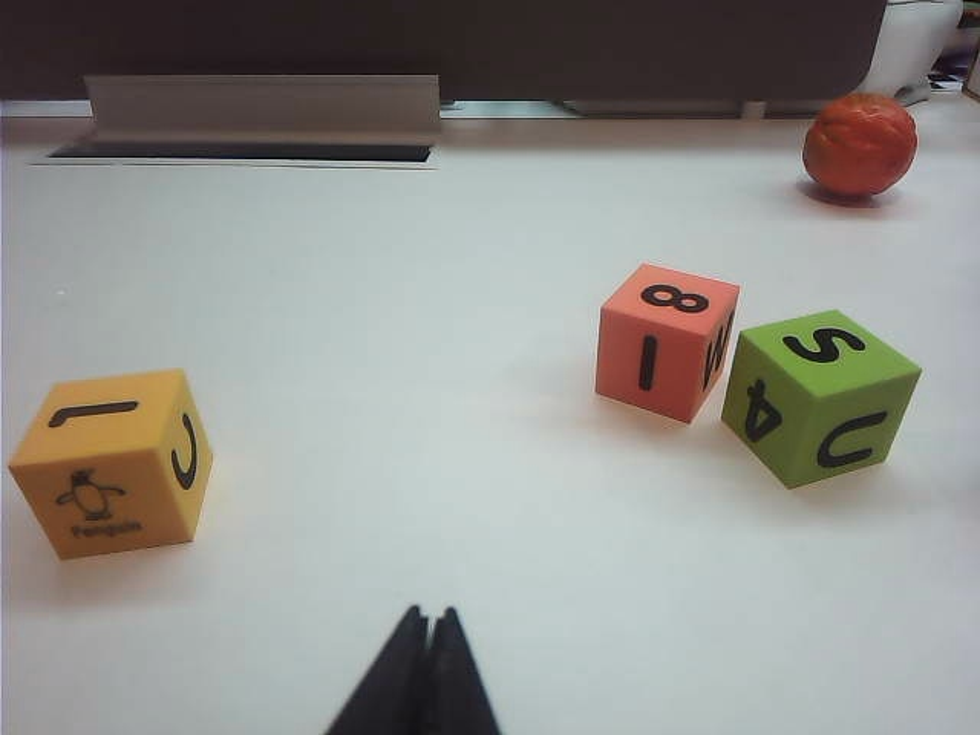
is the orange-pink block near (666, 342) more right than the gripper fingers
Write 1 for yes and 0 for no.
1
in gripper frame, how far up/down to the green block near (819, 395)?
6.7 cm down
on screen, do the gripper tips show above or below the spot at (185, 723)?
above
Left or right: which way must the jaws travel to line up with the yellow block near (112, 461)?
left
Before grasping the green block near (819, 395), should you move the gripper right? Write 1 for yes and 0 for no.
1
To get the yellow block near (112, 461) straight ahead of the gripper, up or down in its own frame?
down
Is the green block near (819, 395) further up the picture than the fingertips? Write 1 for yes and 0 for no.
1
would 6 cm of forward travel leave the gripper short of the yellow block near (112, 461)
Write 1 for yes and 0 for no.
1
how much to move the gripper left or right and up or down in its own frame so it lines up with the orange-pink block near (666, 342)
8.0 cm right, then 7.3 cm down
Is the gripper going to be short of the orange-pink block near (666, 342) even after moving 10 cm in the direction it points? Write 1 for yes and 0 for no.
1
